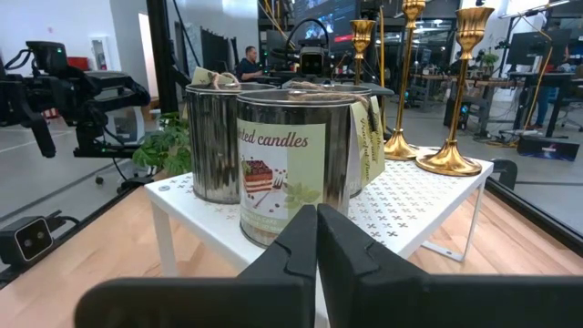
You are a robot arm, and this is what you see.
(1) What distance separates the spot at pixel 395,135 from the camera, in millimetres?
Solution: I'd estimate 373 mm.
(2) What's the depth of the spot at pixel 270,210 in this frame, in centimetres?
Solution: About 17.0 cm from the camera.
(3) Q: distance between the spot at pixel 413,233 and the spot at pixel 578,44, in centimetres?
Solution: Straight line: 478.9 cm.
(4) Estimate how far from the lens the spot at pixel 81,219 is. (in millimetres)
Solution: 499 mm.
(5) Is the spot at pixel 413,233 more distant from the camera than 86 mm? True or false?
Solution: True.
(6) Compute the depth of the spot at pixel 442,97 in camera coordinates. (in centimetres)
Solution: Estimated at 565.7 cm.
